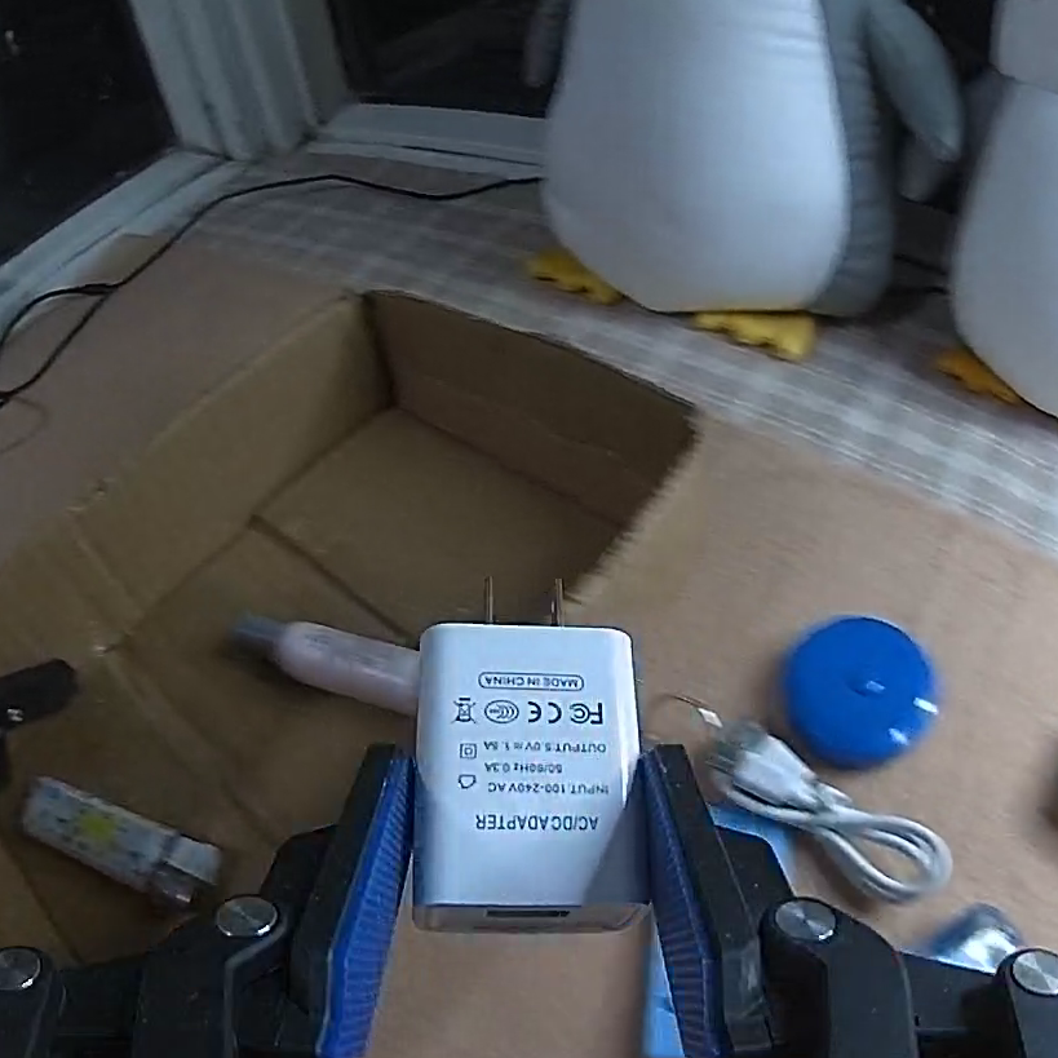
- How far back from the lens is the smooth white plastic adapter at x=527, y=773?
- 11.4 centimeters
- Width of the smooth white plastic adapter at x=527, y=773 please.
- 3.2 centimeters
